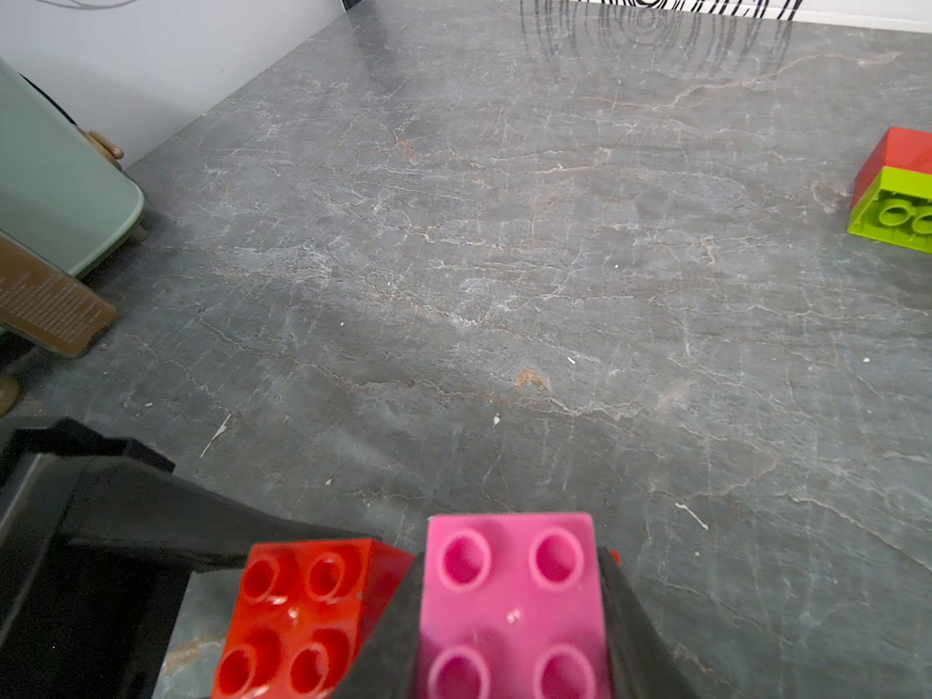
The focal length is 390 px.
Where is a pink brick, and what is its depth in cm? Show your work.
Location: (511, 606)
Edges: (421, 605), (603, 605)
Apparent span = 603 - 421 = 182 px
Actual span: about 3.1 cm
Distance = focal length * actual span / apparent span = 390 * 3.1 / 182 = 6.6 cm
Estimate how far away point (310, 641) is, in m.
0.082
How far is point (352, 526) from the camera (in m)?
0.192
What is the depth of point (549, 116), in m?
0.346
